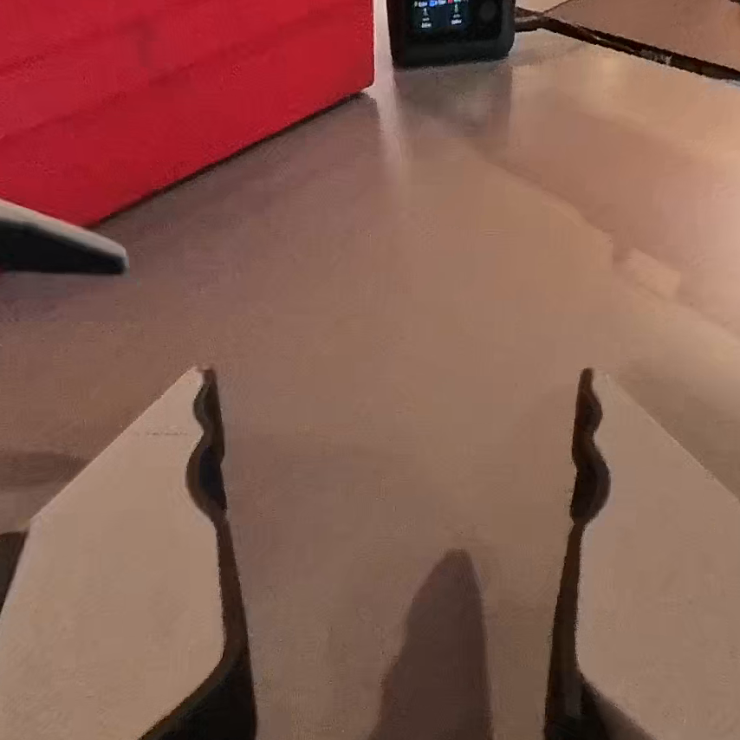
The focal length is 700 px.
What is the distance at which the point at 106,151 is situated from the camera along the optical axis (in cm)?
34.0

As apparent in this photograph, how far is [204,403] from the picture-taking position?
4.77 inches

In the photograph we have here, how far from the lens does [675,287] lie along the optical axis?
0.899 ft

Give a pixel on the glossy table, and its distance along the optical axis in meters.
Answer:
[470,254], 0.305 meters

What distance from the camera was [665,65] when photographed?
43.1 cm
